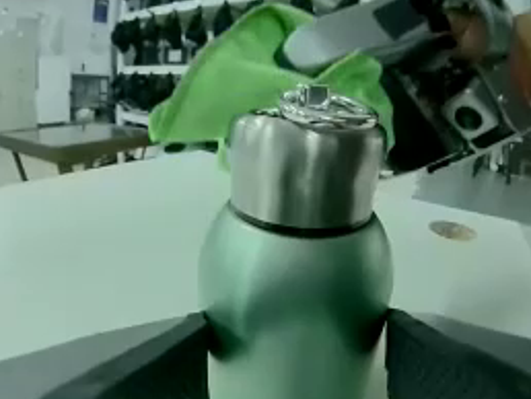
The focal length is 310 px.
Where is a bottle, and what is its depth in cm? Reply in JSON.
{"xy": [295, 274], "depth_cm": 8.0}
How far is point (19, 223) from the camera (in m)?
0.246
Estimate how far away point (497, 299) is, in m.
0.221
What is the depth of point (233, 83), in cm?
11.5
